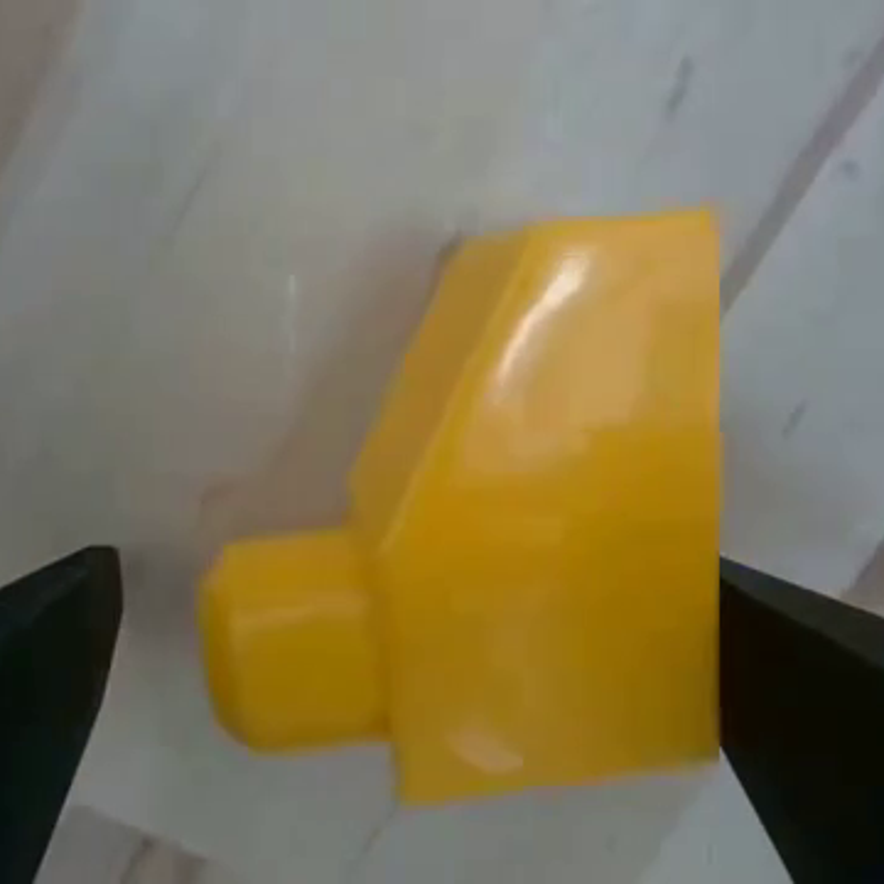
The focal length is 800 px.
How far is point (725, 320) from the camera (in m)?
0.11
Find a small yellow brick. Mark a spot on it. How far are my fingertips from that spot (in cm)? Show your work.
Where the fingertips would meet: pixel (403, 580), depth ≈ 10.9 cm
Small yellow brick: pixel (524, 519), depth ≈ 8.8 cm
Forward = object depth - fingertip depth = 8.8 - 10.9 = -2.1 cm
Right of the fingertips ≈ 1.1 cm
Down from the fingertips ≈ -1.0 cm
Distance = √(forward² + right² + down²) = √((-2.1)² + 1.1² + (-1.0)²) = 2.6 cm
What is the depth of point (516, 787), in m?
0.09
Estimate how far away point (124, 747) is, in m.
0.12
